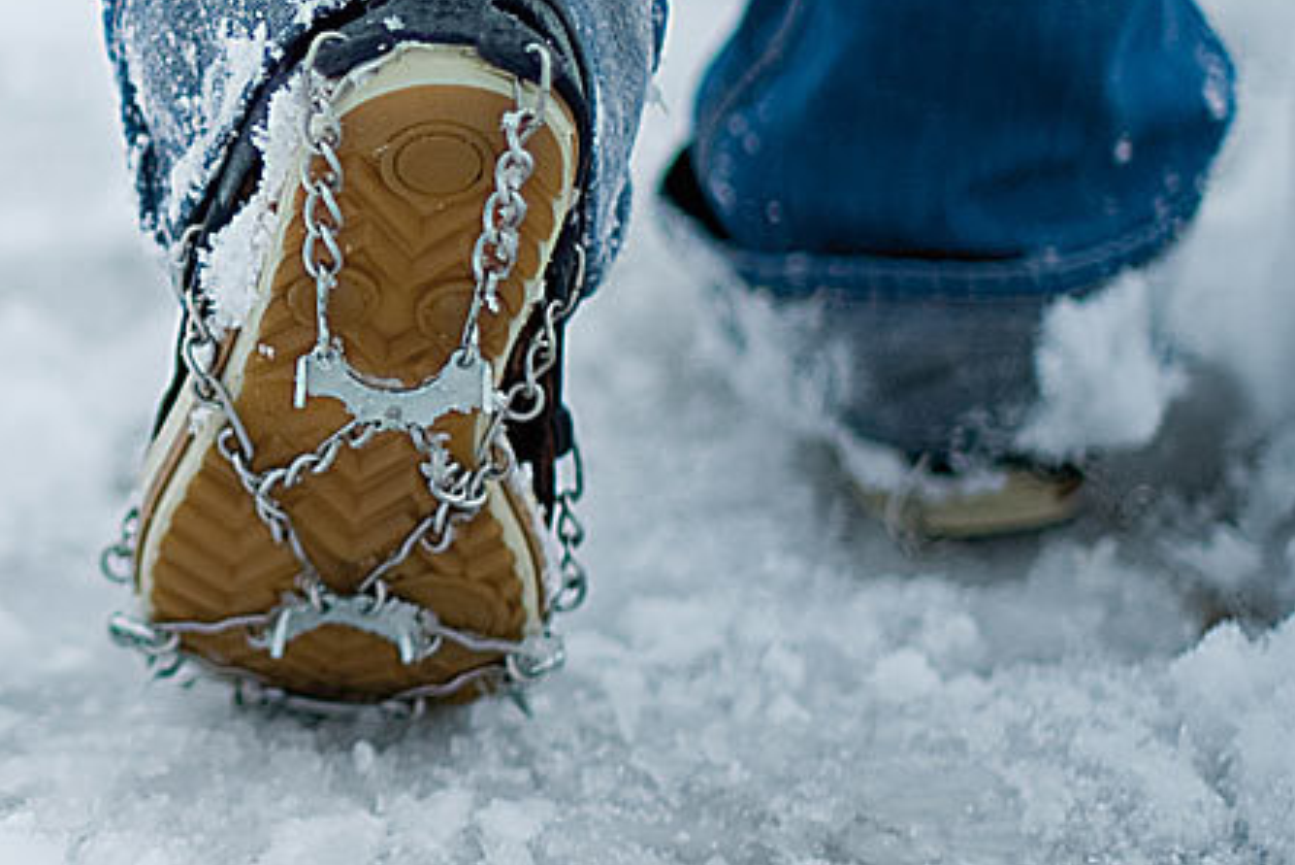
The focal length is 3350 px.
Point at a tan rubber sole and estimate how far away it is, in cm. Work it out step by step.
Location: (382, 342)
Edge pixels: (289, 691), (458, 50)
Apparent size = √((458 - 289)² + (691 - 50)²) = 663 px
Real size ≈ 17.2 cm
Distance from the camera = focal length · real size / apparent size = 3350 · 17.2 / 663 = 86.9 cm
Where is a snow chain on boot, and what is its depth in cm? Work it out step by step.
Location: (382, 417)
Edge pixels: (312, 709), (539, 50)
Apparent size = √((539 - 312)² + (709 - 50)²) = 697 px
Real size ≈ 18.4 cm
Distance from the camera = focal length · real size / apparent size = 3350 · 18.4 / 697 = 88.4 cm
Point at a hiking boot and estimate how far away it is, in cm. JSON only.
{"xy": [379, 368], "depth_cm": 86.0}
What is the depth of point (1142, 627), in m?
1.049
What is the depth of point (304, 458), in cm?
88.2
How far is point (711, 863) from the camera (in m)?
0.929
